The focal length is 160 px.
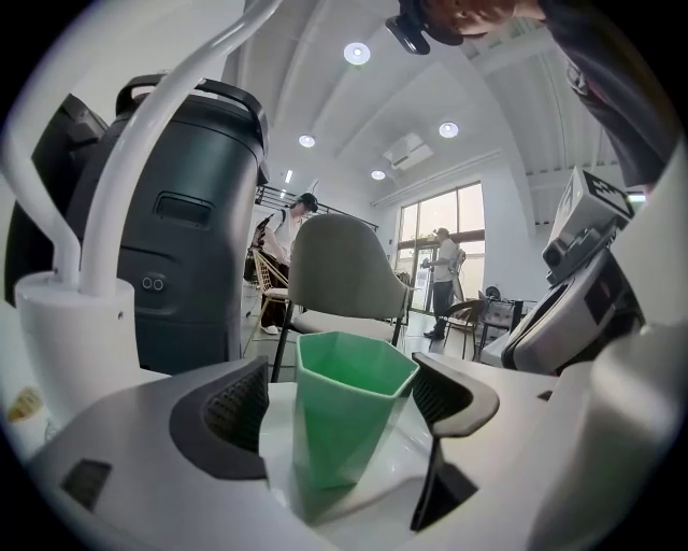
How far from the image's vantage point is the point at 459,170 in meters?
3.628

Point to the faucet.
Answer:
[129, 179]

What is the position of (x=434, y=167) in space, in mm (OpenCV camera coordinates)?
(2840, -3438, 4084)

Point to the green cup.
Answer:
(347,414)

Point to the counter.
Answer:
(414, 451)

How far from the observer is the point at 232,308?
0.378m

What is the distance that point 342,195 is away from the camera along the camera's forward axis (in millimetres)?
5697

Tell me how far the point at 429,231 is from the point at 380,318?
552.6 centimetres

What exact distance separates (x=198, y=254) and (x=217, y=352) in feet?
0.756

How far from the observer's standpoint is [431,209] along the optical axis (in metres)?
4.889

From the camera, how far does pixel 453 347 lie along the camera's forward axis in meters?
1.816

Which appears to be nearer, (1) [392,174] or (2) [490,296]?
(2) [490,296]

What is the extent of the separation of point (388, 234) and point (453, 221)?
2.552 meters

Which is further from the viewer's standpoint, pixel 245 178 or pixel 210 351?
pixel 245 178

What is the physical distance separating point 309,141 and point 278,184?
5.680 feet

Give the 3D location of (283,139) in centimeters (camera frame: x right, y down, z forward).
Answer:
(-192.8, -446.4, 411.9)

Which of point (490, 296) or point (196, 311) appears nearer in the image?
point (196, 311)

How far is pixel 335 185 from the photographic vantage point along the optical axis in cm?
549.5

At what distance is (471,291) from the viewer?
145.57 inches

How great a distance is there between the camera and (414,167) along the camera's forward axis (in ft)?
15.552
